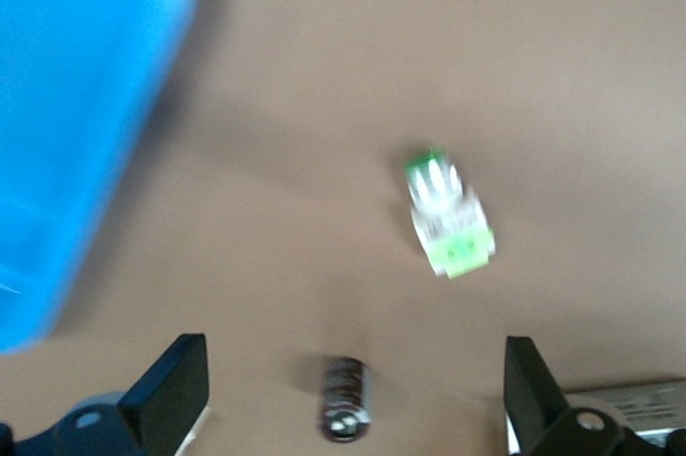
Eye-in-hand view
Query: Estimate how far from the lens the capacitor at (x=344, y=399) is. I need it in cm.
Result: About 28.2 cm.
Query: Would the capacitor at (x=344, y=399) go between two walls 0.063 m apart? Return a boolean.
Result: True
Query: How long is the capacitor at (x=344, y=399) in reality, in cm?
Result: About 4.8 cm.
